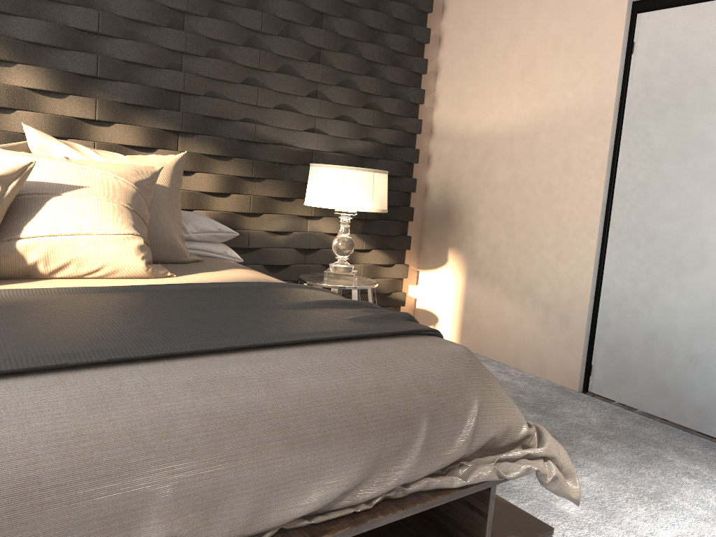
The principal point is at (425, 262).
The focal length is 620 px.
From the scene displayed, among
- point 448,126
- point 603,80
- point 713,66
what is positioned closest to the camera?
point 713,66

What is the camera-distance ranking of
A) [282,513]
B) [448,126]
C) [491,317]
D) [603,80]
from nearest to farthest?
1. [282,513]
2. [603,80]
3. [491,317]
4. [448,126]

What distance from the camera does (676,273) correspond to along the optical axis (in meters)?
3.03

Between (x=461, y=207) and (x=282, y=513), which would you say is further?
(x=461, y=207)

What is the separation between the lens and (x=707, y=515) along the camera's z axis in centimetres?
213

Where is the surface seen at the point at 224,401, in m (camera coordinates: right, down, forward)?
(-0.42, 0.29, 1.27)

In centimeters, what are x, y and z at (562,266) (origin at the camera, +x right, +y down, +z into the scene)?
(78, 2, 348)

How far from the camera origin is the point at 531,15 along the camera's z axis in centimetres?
366

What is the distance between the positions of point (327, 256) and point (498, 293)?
1094mm

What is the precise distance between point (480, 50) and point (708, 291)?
2097 mm

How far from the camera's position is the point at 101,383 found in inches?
47.4

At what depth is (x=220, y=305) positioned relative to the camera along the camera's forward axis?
1767 millimetres

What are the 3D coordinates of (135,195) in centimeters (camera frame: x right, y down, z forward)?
(-104, -24, 220)

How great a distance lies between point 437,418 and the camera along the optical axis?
5.18ft

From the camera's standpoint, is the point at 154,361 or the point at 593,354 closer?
the point at 154,361

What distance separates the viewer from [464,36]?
4091 millimetres

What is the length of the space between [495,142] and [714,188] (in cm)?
141

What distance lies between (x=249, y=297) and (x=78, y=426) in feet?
2.75

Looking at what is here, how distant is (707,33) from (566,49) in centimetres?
78

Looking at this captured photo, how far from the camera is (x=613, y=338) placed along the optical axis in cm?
330

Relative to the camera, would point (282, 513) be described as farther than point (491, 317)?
No

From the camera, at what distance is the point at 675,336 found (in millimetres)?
3030

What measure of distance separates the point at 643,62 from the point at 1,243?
2.90 m
